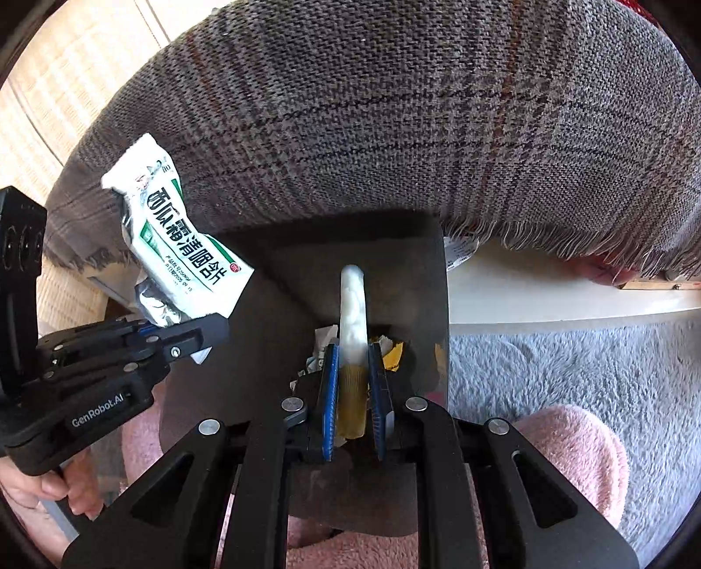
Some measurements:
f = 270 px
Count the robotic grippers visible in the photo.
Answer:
Two
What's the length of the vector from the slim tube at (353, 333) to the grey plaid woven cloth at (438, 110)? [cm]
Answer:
10.3
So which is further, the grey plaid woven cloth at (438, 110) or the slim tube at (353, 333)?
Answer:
slim tube
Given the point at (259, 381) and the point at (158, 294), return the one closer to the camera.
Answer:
point at (158, 294)
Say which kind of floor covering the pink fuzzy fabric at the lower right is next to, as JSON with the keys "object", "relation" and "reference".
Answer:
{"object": "pink fuzzy fabric", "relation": "next to", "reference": "grey fluffy rug"}
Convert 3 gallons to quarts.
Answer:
12 quarts
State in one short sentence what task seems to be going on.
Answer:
Small items are being handled with grippers over a dark bin, perhaps to throw them away.
